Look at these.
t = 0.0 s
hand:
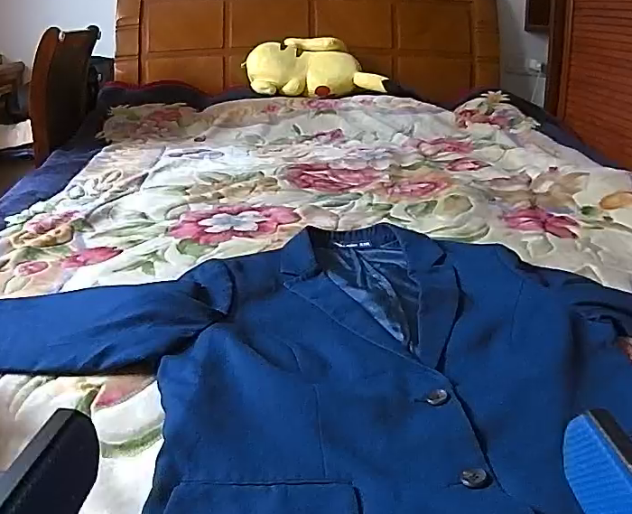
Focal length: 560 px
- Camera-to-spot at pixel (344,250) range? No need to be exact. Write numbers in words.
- seven hundred forty-six millimetres
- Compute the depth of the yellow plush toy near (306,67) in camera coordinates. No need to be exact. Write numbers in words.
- one thousand seven hundred eight millimetres
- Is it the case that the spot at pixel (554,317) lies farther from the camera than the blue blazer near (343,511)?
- yes
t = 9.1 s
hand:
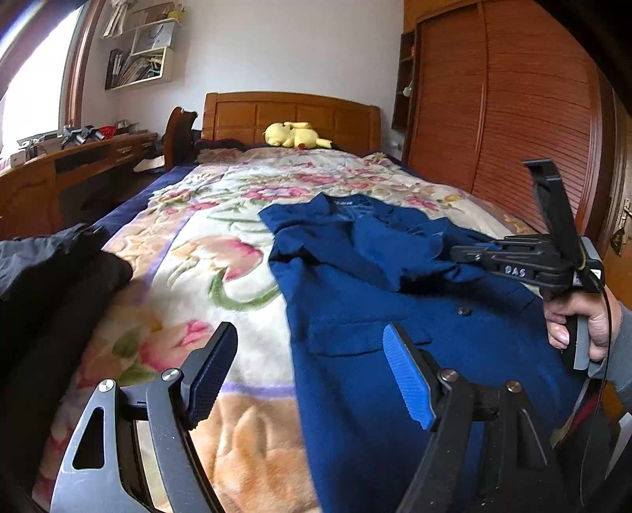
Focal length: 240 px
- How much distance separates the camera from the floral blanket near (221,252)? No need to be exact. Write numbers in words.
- three hundred sixty-nine millimetres
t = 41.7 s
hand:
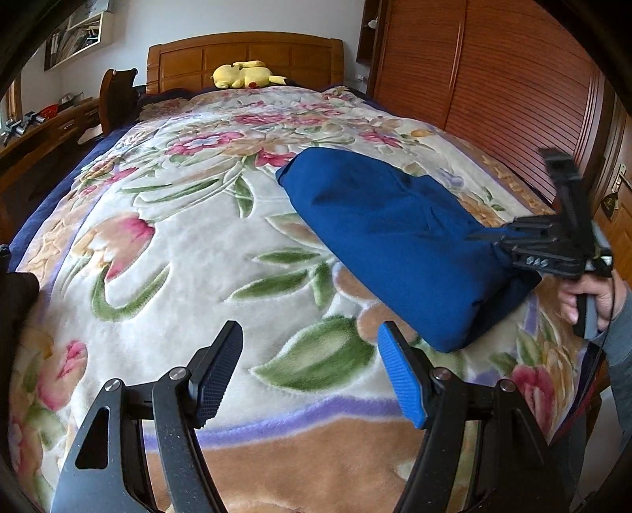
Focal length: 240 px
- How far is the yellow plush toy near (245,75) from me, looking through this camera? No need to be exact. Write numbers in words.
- one thousand ninety-one millimetres
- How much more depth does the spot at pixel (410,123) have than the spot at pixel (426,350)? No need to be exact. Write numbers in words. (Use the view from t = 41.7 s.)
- five hundred twenty-five millimetres
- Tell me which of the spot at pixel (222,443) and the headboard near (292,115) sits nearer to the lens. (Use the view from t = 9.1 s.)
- the spot at pixel (222,443)
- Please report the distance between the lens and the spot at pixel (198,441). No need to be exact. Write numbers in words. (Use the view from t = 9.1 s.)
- one hundred fifteen millimetres
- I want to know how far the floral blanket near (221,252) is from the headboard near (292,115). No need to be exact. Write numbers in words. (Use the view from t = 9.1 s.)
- one thousand six hundred twenty-seven millimetres
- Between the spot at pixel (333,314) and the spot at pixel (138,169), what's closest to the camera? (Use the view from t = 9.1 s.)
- the spot at pixel (333,314)
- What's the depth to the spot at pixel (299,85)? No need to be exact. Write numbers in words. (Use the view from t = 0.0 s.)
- one thousand seven hundred three millimetres
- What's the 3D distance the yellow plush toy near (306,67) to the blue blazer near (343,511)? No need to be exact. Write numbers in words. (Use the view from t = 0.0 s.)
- one thousand five hundred seventy-eight millimetres
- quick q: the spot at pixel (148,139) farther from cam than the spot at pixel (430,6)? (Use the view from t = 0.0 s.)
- no
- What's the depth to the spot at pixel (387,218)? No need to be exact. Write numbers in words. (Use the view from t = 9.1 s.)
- five hundred fifty-seven millimetres
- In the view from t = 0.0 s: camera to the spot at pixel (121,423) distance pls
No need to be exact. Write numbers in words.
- four hundred thirty-one millimetres
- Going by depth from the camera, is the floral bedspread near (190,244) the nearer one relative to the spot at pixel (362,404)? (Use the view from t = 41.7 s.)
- no
